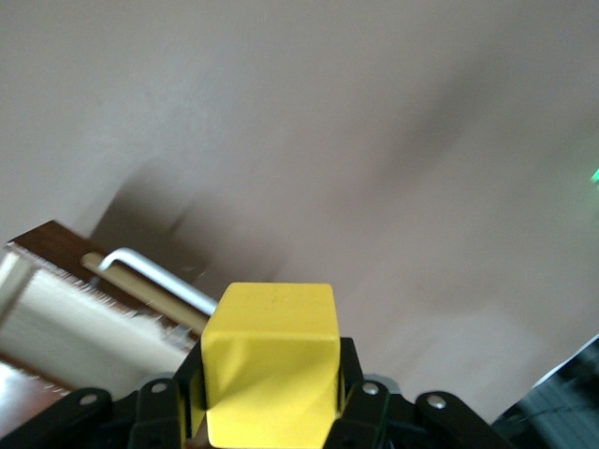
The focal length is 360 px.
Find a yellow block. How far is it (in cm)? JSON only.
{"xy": [271, 334], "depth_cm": 12.6}
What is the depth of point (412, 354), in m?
0.657
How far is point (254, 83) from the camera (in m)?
0.488
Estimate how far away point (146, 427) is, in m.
0.092
